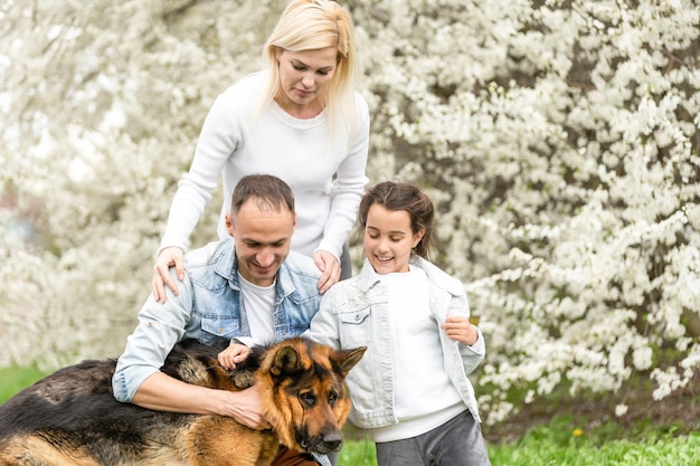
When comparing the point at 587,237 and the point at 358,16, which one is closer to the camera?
the point at 587,237

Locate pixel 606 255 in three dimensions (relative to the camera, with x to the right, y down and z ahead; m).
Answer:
(1.76, 0.15, 6.40)

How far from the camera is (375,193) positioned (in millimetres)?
4305

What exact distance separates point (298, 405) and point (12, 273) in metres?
6.15

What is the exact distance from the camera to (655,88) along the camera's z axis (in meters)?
6.63

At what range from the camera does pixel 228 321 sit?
4238 mm

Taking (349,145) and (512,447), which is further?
(512,447)

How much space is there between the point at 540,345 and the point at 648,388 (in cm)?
140

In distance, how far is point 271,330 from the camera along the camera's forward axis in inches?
171

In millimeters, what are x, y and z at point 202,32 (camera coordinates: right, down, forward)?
(-1489, -2028, 9469)

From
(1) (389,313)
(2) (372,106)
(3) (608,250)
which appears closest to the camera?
(1) (389,313)

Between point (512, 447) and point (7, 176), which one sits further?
point (7, 176)

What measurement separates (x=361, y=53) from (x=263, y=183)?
13.7 feet

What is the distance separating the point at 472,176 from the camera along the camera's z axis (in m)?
8.40

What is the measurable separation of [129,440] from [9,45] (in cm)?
610

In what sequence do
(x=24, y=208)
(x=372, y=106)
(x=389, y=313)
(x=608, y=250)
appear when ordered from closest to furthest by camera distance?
(x=389, y=313)
(x=608, y=250)
(x=372, y=106)
(x=24, y=208)

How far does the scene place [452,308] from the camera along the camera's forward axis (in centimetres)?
422

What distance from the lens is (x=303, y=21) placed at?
4.21 m

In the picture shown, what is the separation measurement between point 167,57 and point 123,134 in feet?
3.30

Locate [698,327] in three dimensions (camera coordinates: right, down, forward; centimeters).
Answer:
(271, 74, 728)

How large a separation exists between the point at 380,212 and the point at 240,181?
642 mm

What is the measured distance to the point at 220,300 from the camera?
13.8 ft

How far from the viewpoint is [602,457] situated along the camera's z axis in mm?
5992
